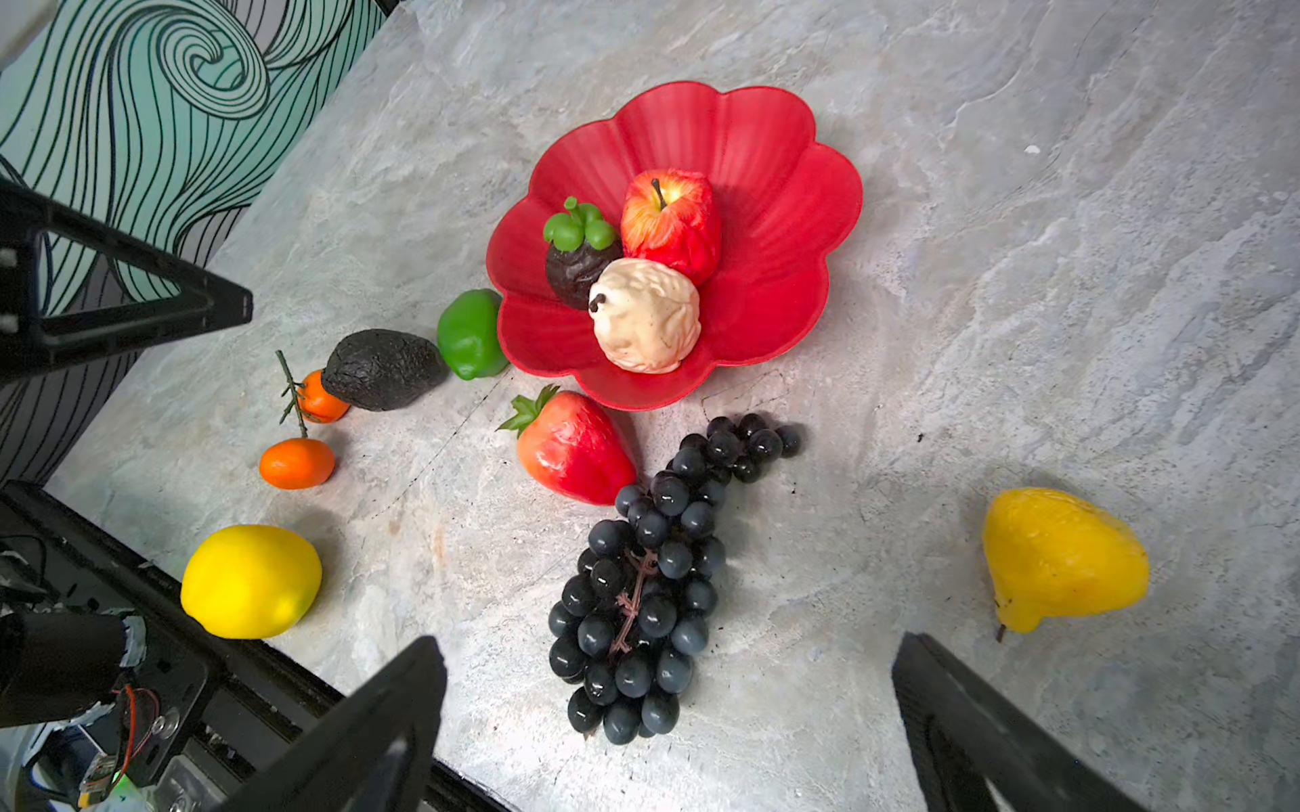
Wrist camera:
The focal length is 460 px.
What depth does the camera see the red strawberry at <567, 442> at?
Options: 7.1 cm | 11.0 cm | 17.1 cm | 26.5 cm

26.5 cm

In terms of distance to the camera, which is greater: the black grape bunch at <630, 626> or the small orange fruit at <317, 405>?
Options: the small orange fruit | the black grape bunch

the small orange fruit

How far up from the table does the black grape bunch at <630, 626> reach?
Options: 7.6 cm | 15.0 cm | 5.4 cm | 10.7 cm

5.4 cm

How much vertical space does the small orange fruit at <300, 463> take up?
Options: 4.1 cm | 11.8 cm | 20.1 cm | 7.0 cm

4.1 cm

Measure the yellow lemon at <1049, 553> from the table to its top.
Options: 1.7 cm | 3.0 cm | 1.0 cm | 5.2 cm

5.2 cm

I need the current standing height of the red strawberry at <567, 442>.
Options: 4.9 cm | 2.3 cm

4.9 cm

